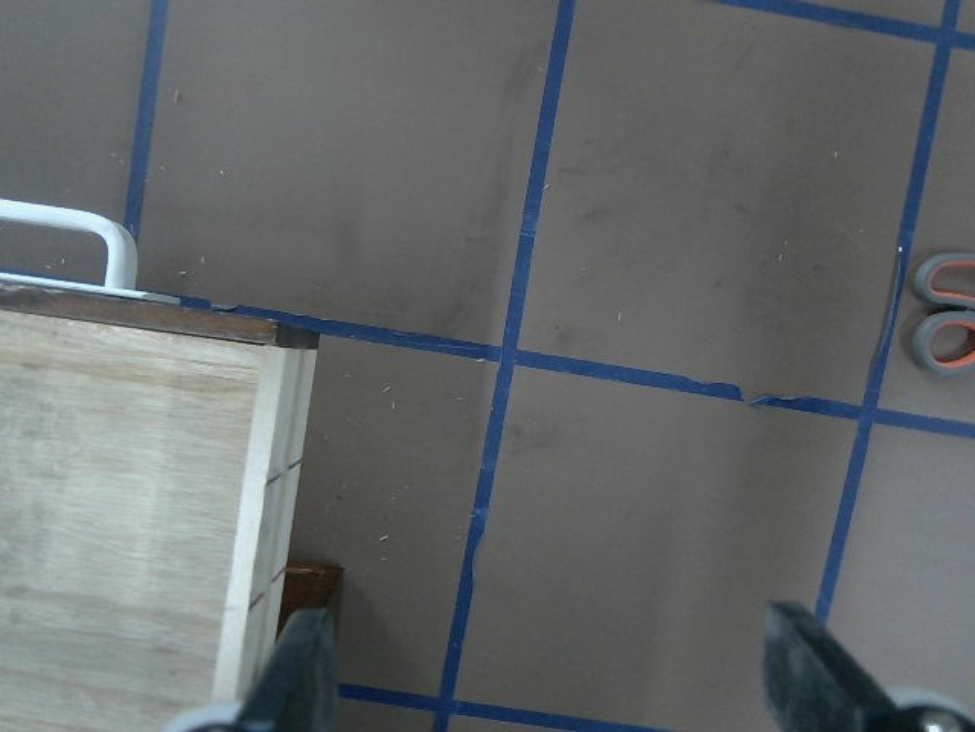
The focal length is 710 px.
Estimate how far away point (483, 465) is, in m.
0.459
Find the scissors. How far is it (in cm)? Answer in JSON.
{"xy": [939, 362], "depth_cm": 45.6}
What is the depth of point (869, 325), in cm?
45.6
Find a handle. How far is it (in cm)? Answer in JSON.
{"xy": [124, 258], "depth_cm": 29.5}
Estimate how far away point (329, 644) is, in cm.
14.4
